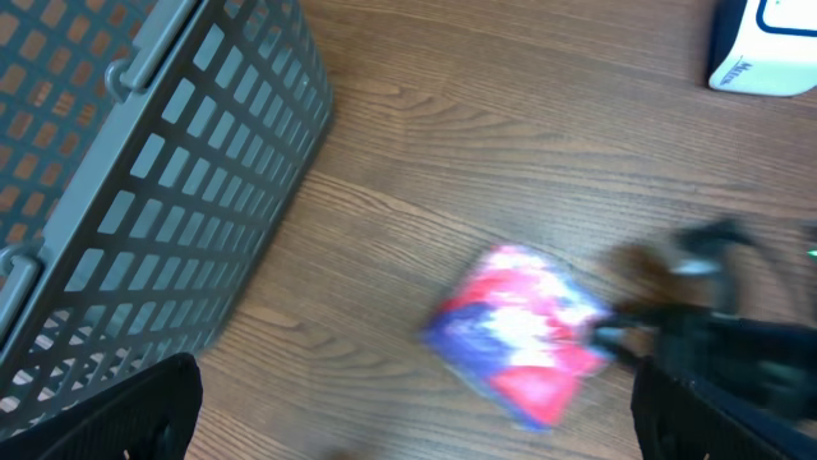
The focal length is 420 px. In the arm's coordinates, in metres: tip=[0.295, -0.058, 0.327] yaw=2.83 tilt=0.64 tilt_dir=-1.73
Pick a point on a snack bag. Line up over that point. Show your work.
Snack bag: pixel (506, 331)
Where the gripper would land: (444, 322)
Gap right in the picture: about 0.055 m
Gap up in the picture: about -0.007 m
Picture right, in the arm's axes = (cos(yaw), sin(yaw)) = (cos(2.83), sin(2.83)) = (-0.952, 0.307)
Picture up, in the arm's axes = (-sin(yaw), cos(yaw)) = (-0.307, -0.952)
Move = gap right * picture right + gap up * picture up = 0.055 * (-0.952, 0.307) + (-0.007) * (-0.307, -0.952) = (-0.050, 0.024) m
New position = tip + move = (0.295, -0.058) + (-0.050, 0.024) = (0.245, -0.034) m
Distance to move = sqrt((-0.050)^2 + 0.024^2) = 0.055 m
Lined up before moving (within 0.02 m)? 0.055 >= 0.02, so no
